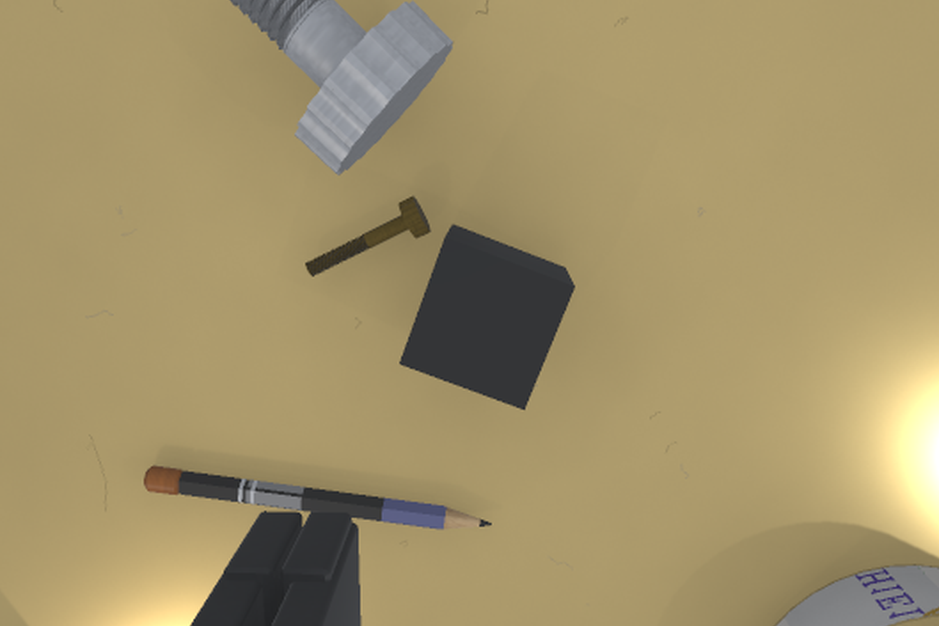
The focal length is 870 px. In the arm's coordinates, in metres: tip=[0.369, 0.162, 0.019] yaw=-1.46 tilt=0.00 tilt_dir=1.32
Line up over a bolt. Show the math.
Bolt: at (375, 236)
Spot straight below the gripper: (399, 380)
Gap right in the picture ~ -0.005 m
Gap up in the picture ~ 0.038 m
Picture right, in the arm's axes = (cos(yaw), sin(yaw)) = (cos(-1.46), sin(-1.46)) = (0.111, -0.994)
Picture up, in the arm's axes = (-sin(yaw), cos(yaw)) = (0.994, 0.111)
Move = gap right * picture right + gap up * picture up = -0.005 * (0.111, -0.994) + 0.038 * (0.994, 0.111) = (0.037, 0.009) m
New position = tip + move = (0.369, 0.162) + (0.037, 0.009) = (0.406, 0.171) m
Distance to move = sqrt(0.037**2 + 0.009**2) = 0.038 m
Already lined up (within 0.02 m)? 0.038 >= 0.02, so no
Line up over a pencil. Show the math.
Pencil: at (306, 499)
Spot straight below the gripper: (399, 380)
Gap right in the picture ~ -0.025 m
Gap up in the picture ~ -0.031 m
Picture right, in the arm's axes = (cos(yaw), sin(yaw)) = (cos(-1.46), sin(-1.46)) = (0.111, -0.994)
Picture up, in the arm's axes = (-sin(yaw), cos(yaw)) = (0.994, 0.111)
Move = gap right * picture right + gap up * picture up = -0.025 * (0.111, -0.994) + (-0.031) * (0.994, 0.111) = (-0.034, 0.021) m
New position = tip + move = (0.369, 0.162) + (-0.034, 0.021) = (0.335, 0.183) m
Distance to move = sqrt((-0.034)**2 + 0.021**2) = 0.040 m
Already lined up (within 0.02 m)? 0.040 >= 0.02, so no
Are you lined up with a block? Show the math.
Block: at (487, 316)
Spot straight below the gripper: (399, 380)
Gap right in the picture ~ 0.023 m
Gap up in the picture ~ 0.024 m
Picture right, in the arm's axes = (cos(yaw), sin(yaw)) = (cos(-1.46), sin(-1.46)) = (0.111, -0.994)
Picture up, in the arm's axes = (-sin(yaw), cos(yaw)) = (0.994, 0.111)
Move = gap right * picture right + gap up * picture up = 0.023 * (0.111, -0.994) + 0.024 * (0.994, 0.111) = (0.026, -0.020) m
New position = tip + move = (0.369, 0.162) + (0.026, -0.020) = (0.395, 0.142) m
Distance to move = sqrt(0.026**2 + (-0.020)**2) = 0.033 m
Lined up (within 0.02 m)? 0.033 >= 0.02, so no
